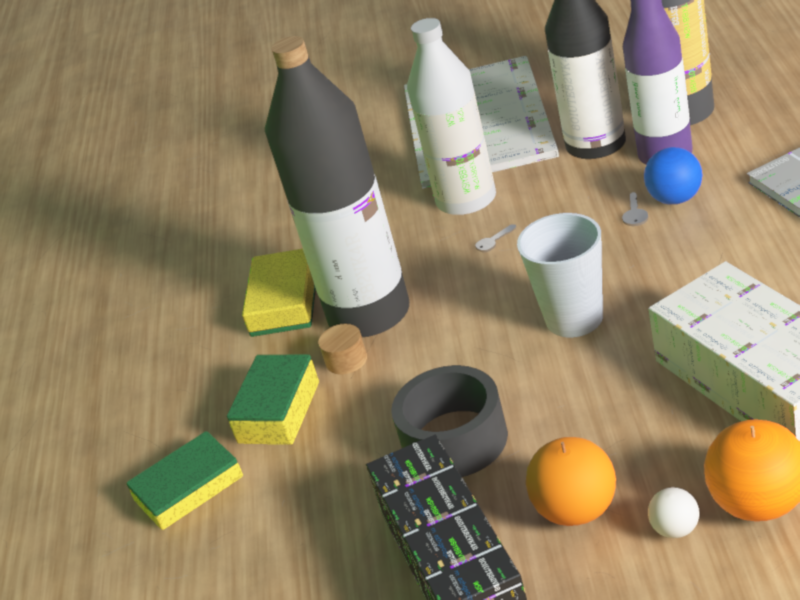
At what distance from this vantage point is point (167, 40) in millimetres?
2077

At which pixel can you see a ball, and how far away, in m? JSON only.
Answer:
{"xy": [673, 175], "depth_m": 1.441}

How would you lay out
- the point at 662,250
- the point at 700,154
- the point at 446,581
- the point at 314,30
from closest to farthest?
the point at 446,581 → the point at 662,250 → the point at 700,154 → the point at 314,30

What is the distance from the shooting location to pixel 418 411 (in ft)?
4.220

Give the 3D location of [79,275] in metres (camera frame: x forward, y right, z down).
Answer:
(1.630, -0.370, -0.028)

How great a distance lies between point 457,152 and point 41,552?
59.0 cm

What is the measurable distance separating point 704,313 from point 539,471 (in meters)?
0.223

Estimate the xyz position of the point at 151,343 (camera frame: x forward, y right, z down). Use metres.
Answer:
(1.495, -0.263, 0.046)

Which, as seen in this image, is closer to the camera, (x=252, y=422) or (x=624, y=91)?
(x=252, y=422)

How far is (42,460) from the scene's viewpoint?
54.46 inches

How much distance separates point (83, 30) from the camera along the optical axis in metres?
2.173

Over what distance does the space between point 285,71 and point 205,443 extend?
35.0cm

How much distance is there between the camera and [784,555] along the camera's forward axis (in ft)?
3.585

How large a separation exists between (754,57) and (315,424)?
2.388ft

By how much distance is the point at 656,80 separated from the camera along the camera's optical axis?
1473mm

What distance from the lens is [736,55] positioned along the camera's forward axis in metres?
1.688

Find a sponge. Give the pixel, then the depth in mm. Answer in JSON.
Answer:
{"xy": [279, 294], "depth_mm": 1459}

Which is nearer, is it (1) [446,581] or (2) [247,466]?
(1) [446,581]

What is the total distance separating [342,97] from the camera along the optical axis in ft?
4.272
